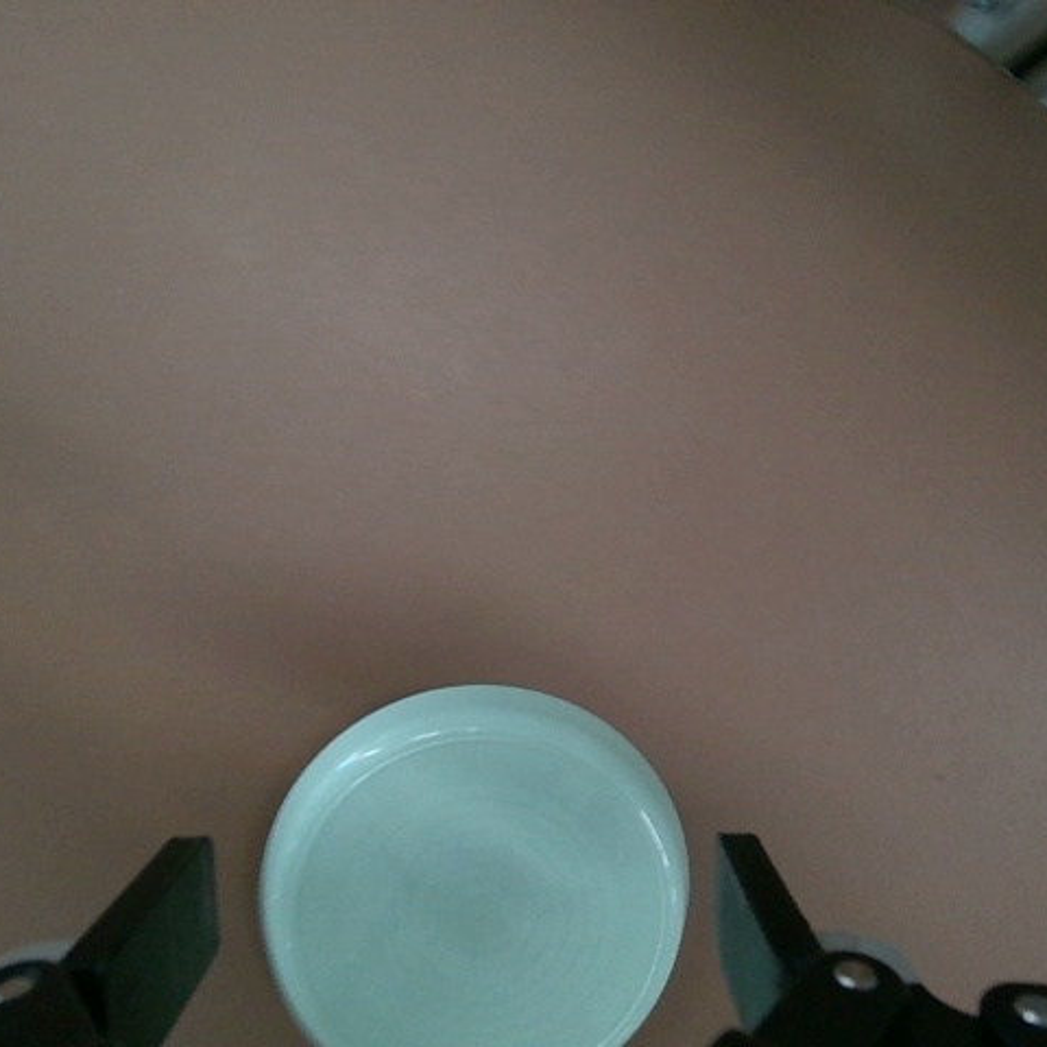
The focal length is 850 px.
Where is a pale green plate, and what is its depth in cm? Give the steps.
Pixel: (474, 882)
Opposite edges: (262, 865), (686, 865)
Size in the image = 686 - 262 = 424 px
Real size ≈ 17.5 cm
Distance from the camera = focal length × real size / size in the image = 850 × 17.5 / 424 = 35.1 cm
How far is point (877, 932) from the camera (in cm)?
37.6
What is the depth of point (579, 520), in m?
0.355
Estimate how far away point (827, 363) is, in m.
0.358
